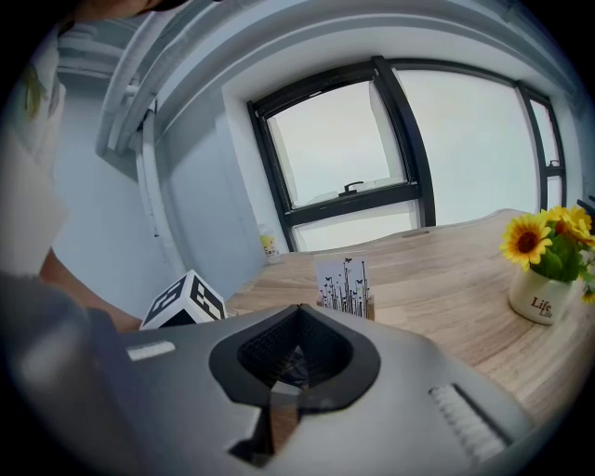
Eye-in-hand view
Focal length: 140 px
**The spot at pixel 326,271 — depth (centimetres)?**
24.4

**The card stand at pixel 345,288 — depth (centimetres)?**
23.0

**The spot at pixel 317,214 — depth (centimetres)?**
90.7

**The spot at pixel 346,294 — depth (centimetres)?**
23.0

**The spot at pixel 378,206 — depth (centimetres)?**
79.8

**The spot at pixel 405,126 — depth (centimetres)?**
55.5

